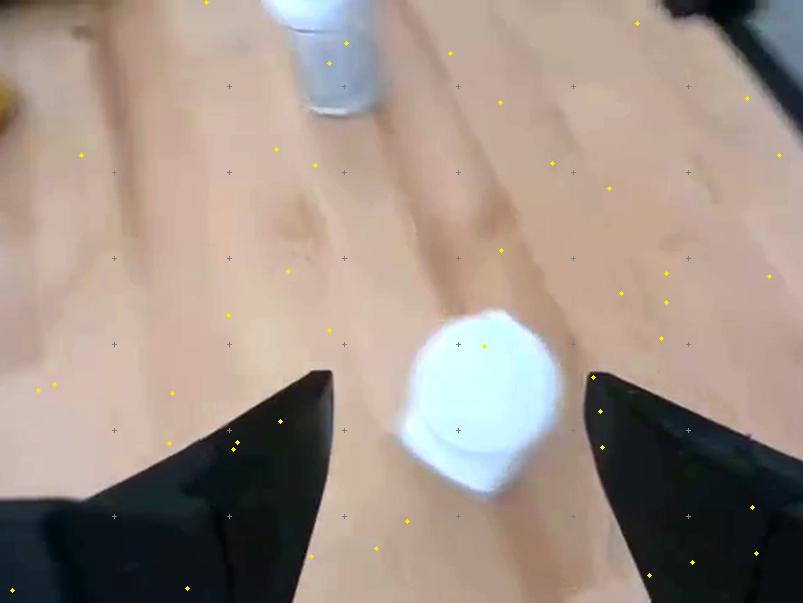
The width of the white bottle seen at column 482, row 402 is 4.0 cm.
